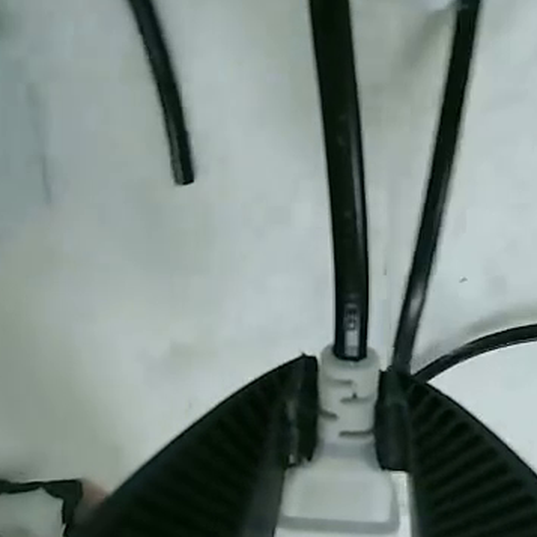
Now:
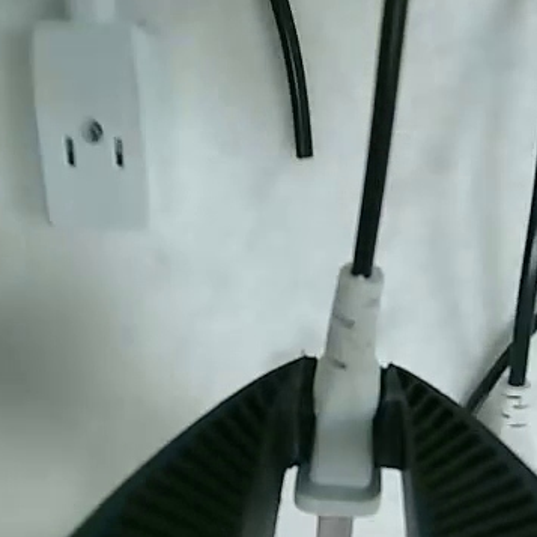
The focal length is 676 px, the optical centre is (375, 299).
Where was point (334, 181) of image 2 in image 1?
[215, 210]
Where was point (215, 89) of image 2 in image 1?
[82, 99]
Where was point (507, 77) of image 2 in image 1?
[407, 130]
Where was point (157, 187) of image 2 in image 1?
[12, 205]
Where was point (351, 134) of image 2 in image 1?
[231, 165]
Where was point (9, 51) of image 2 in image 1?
out of view
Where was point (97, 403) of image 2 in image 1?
out of view
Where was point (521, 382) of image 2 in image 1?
hidden
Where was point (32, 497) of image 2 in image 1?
out of view
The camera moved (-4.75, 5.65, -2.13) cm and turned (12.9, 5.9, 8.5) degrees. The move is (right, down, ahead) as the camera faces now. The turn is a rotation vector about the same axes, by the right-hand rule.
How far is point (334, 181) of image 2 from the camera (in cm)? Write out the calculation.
Match in image 1: (215, 210)
Lens distortion: small
With the camera's turn undone = (215, 210) rotated by (-12.9, -5.9, -8.5) degrees = (139, 393)
Parallax in y = 393 − 181 = 212 px
Pixels from centre = 393 − 299 = 94 px
Depth = (focal length × move down − pixels from centre × move ahead) / parallax = (676 × 5.65 − 94 × (-2.13)) / 212 = (3819.4 − (-200.22)) / 212 = 4019.62 / 212 = 19.0 cm
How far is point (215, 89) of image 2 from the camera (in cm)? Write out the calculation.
Match in image 1: (82, 99)
Lens distortion: small
With the camera's turn undone = (82, 99) rotated by (-12.9, -5.9, -8.5) degrees = (-9, 301)
Parallax in x = -9 − 215 = -224 px
Pixels from centre = -9 − 375 = -384 px
Depth = (focal length × move right − pixels from centre × move ahead) / parallax = (676 × (-4.75) − (-384) × (-2.13)) / (-224) = (-3211 − 817.92) / (-224) = -4028.92 / (-224) = 18.0 cm
